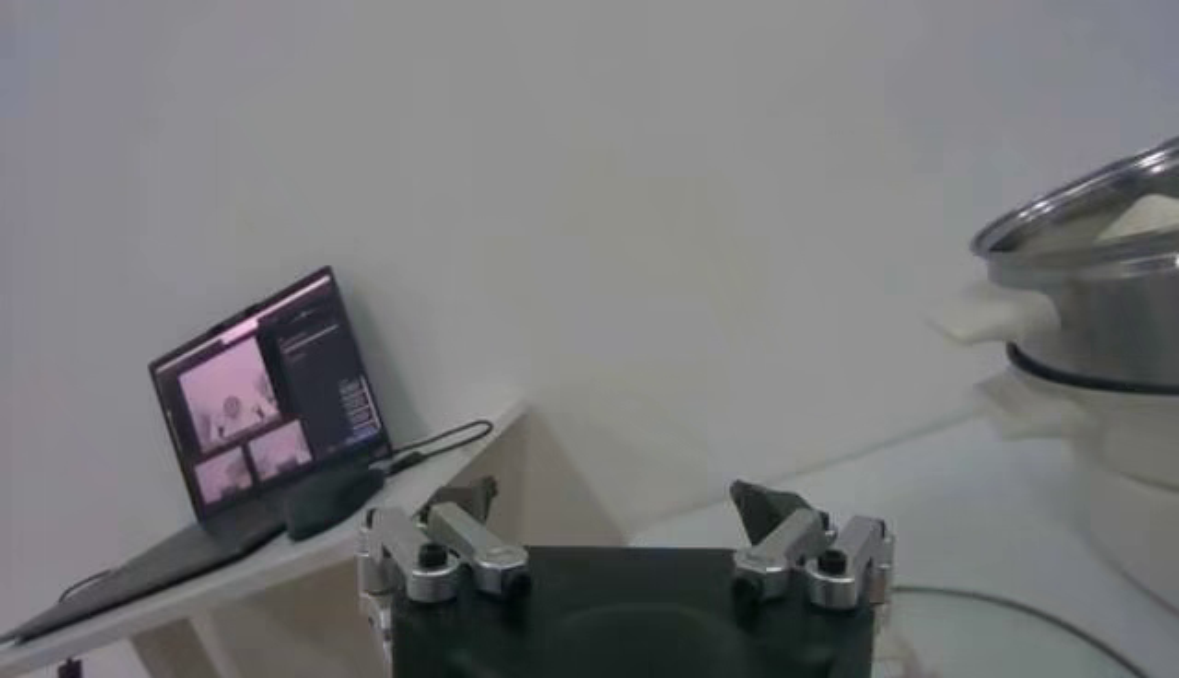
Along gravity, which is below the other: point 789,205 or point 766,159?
point 789,205

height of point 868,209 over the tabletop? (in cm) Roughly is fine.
25 cm

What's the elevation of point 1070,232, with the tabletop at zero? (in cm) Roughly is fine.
19 cm

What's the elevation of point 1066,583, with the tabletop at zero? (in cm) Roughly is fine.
0 cm

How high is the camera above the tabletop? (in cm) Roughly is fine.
30 cm

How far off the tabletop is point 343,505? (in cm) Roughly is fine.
21 cm

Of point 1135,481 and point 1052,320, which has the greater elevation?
point 1052,320

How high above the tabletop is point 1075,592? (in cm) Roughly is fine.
0 cm

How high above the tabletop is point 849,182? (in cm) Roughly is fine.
28 cm

